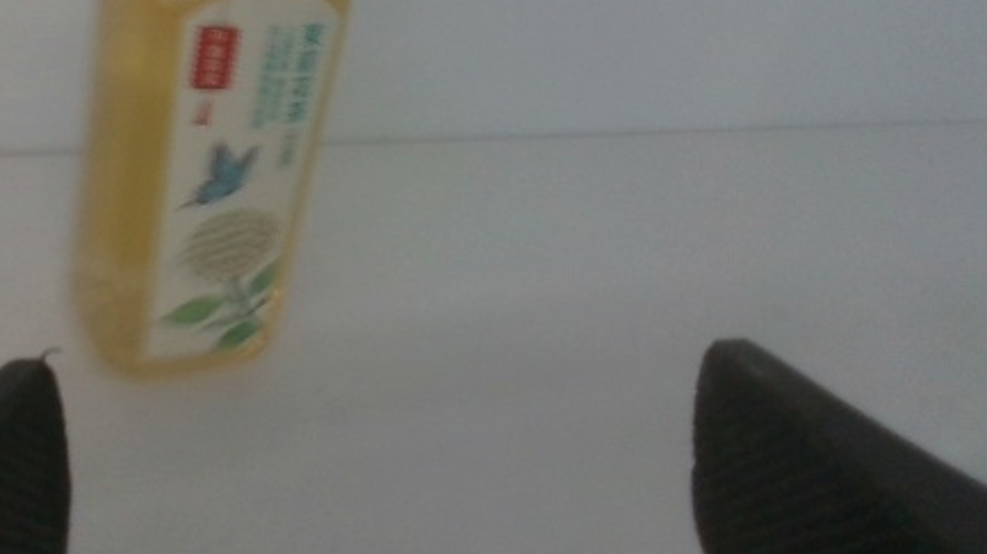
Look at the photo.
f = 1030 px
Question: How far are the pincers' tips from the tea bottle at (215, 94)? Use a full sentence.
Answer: Measured from the fingertips, the tea bottle at (215, 94) is 155 millimeters away.

